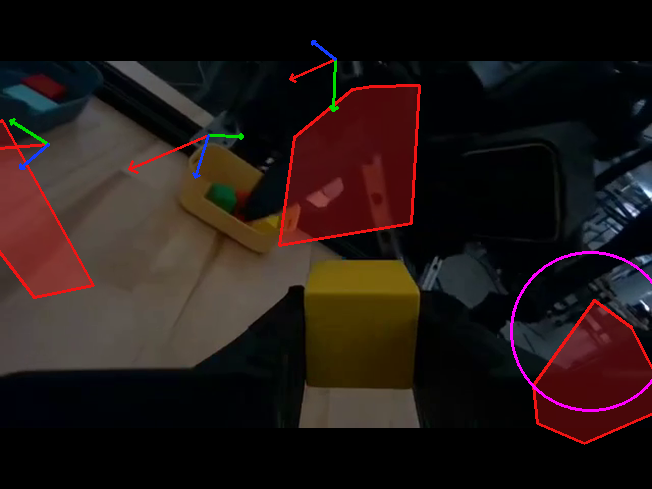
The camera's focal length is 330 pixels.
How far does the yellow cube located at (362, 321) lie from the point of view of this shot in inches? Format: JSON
{"result_in": 3.4}
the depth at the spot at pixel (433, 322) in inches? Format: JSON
{"result_in": 3.2}
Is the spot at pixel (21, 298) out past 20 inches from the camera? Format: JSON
{"result": false}
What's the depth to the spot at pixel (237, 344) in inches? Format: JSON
{"result_in": 2.7}
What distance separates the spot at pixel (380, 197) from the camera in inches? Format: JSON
{"result_in": 6.3}
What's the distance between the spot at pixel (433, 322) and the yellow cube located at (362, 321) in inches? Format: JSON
{"result_in": 0.7}
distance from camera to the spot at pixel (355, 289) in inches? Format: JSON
{"result_in": 3.3}
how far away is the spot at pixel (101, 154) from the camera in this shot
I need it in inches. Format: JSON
{"result_in": 15.1}
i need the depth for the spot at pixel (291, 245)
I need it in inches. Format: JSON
{"result_in": 20.2}
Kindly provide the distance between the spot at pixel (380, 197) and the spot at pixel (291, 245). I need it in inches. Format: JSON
{"result_in": 14.3}
